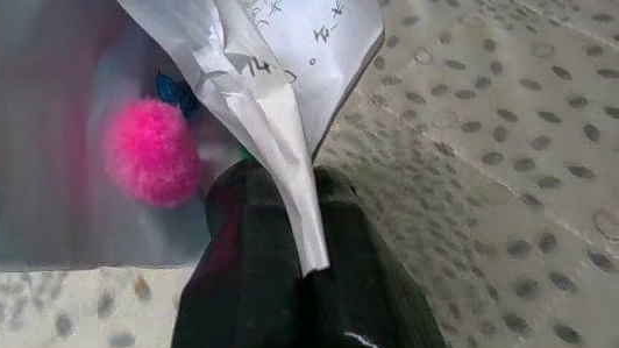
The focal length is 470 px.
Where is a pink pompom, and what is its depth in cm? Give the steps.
Location: (151, 151)
Edge pixels: (152, 99), (152, 205)
Size in the image = 205 - 99 = 106 px
Real size ~ 2.3 cm
Distance from the camera = focal length * real size / size in the image = 470 * 2.3 / 106 = 10.2 cm
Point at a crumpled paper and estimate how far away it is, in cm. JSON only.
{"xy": [225, 41], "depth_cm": 8.4}
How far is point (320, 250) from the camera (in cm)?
6.4
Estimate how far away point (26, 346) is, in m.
0.157
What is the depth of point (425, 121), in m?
0.195
